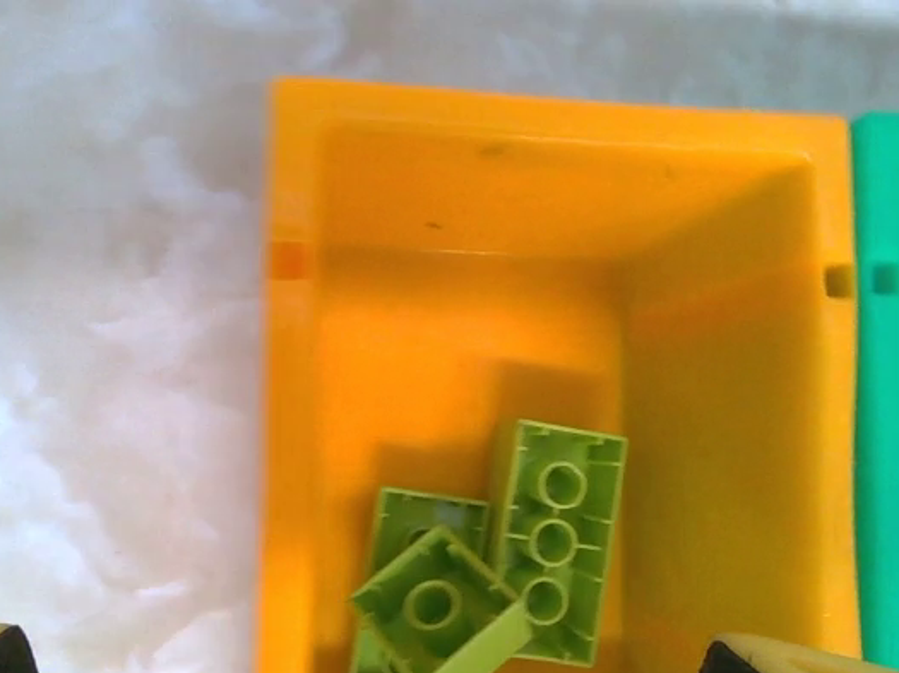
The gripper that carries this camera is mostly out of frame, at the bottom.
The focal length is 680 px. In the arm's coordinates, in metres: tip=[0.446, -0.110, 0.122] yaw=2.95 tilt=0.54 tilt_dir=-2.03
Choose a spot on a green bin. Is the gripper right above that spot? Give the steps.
Green bin: at (886, 394)
Spot straight below the gripper: (304, 555)
Offset right in the image ≈ 0.113 m
Offset up in the image ≈ 0.042 m
Image right, in the arm's axes = (cos(yaw), sin(yaw)) = (cos(2.95), sin(2.95)) = (-0.982, 0.190)
Image up, in the arm's axes = (-sin(yaw), cos(yaw)) = (-0.190, -0.982)
Move = offset right × image right + offset up × image up = 0.113 × (-0.982, 0.190) + 0.042 × (-0.190, -0.982) = (-0.119, -0.020) m
Goal = tip + move = (0.446, -0.110) + (-0.119, -0.020) = (0.327, -0.130) m
Distance to move = √((-0.119)² + (-0.020)²) = 0.121 m
Lined up (within 0.02 m)? 0.121 ≥ 0.02, so no
